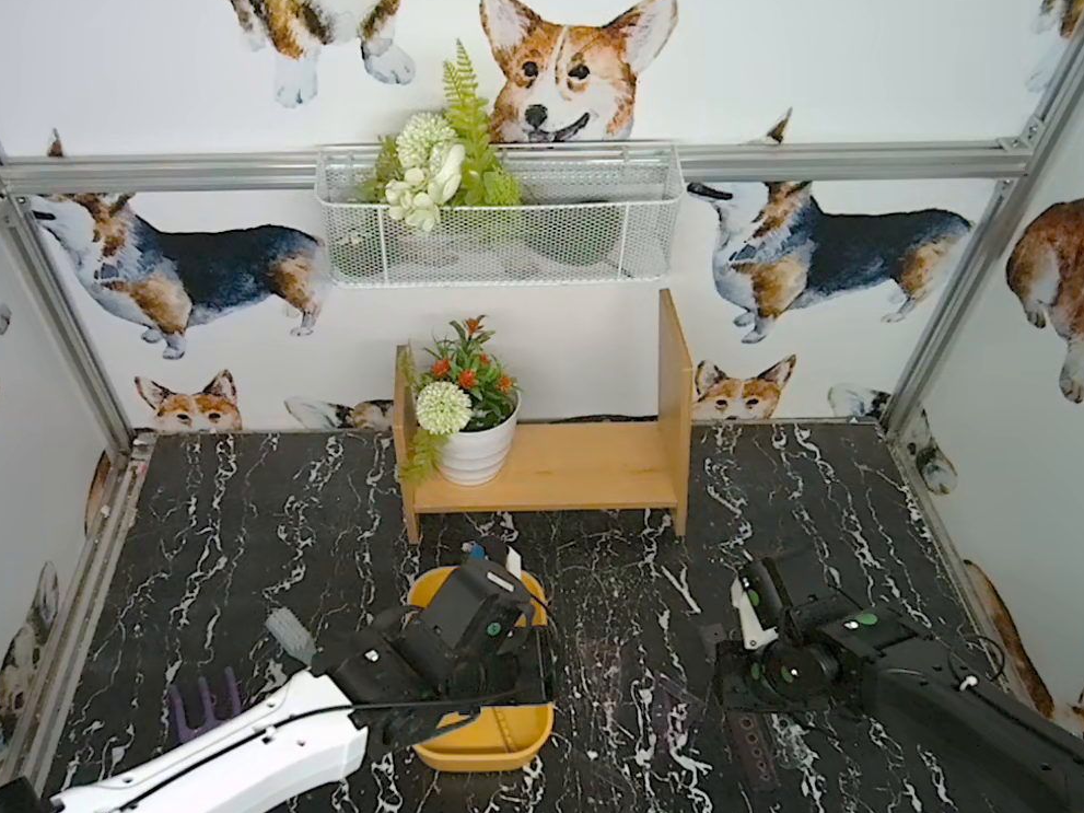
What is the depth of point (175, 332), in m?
1.132
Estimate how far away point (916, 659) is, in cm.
60.2
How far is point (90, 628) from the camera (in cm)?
104.6
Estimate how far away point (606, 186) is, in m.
0.943
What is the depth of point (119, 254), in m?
1.037
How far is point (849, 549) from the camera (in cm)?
109.6
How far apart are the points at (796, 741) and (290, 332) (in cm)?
83.3
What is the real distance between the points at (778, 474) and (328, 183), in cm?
73.2
